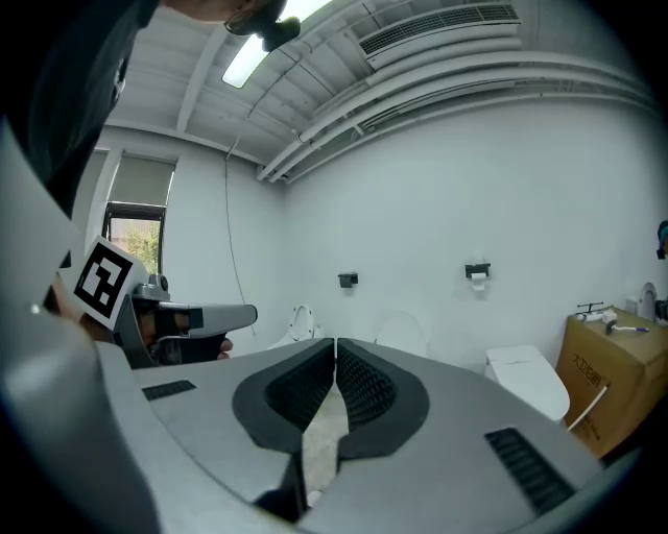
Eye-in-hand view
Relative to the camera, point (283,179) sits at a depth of 7.6 ft.
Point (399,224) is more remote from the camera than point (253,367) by 4.0 ft.
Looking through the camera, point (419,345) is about 2.9 ft away.
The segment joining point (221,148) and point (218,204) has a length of 2.4 ft.
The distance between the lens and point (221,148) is 4.7 ft.
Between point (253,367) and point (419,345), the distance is 3.7 ft.
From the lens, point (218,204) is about 5.2 ft away.
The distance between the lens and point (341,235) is 5.4 ft.
